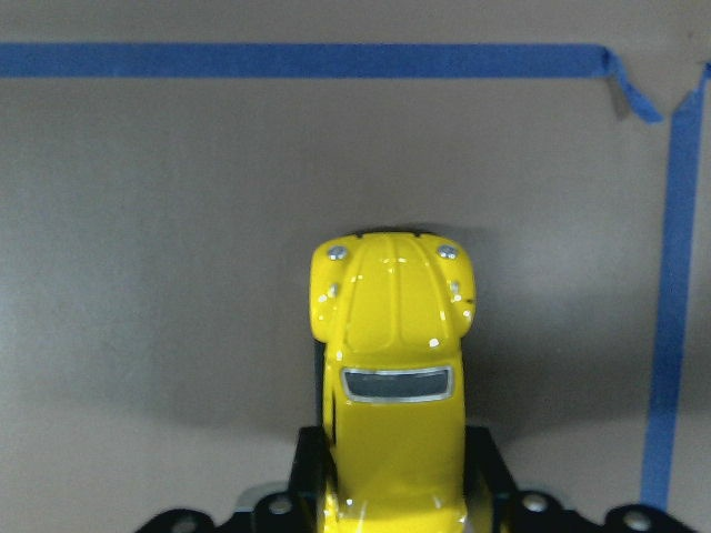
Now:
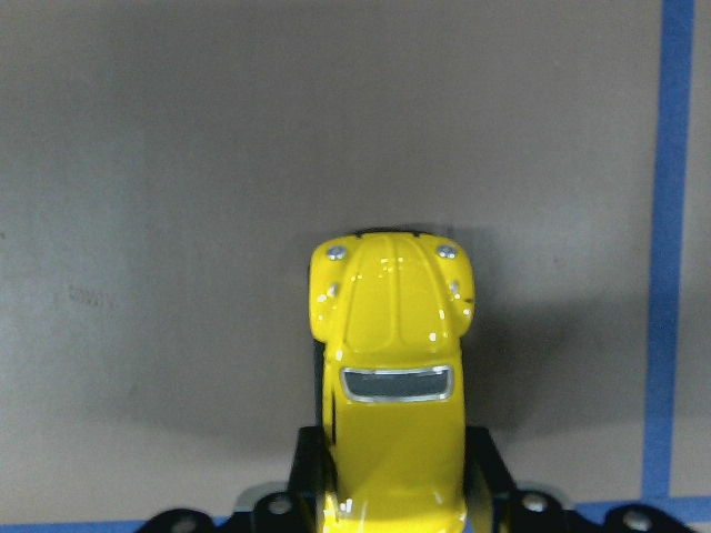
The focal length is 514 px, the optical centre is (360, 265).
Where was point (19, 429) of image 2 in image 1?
out of view
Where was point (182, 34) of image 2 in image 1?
[213, 306]
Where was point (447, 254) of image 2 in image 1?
moved
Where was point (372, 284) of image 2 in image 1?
moved
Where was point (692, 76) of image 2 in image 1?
[685, 348]
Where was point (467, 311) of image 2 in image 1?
moved
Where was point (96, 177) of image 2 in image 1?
[129, 427]
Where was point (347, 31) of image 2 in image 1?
hidden
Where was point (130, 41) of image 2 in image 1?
[165, 311]
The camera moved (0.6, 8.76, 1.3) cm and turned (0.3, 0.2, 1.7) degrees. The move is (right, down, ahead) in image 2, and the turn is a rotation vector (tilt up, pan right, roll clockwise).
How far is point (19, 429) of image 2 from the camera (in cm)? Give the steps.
In image 1: out of view, so can't triangulate
Estimated depth ≈ 17.5 cm
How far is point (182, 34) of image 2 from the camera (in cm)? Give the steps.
In image 1: (213, 306)
Lens distortion: small
Without the rotation = (213, 306) rotated by (-0.3, -0.2, -1.7) degrees = (212, 313)
Disparity in y = 313 − 34 = 279 px
Pixels from centre = 313 − 265 = 48 px
Depth = (focal length × move down − pixels from centre × move ahead) ÷ disparity = (514 × 8.76 − 48 × 1.3) ÷ 279 = (4502.64 − 62.4) ÷ 279 = 4440.24 ÷ 279 = 15.9 cm
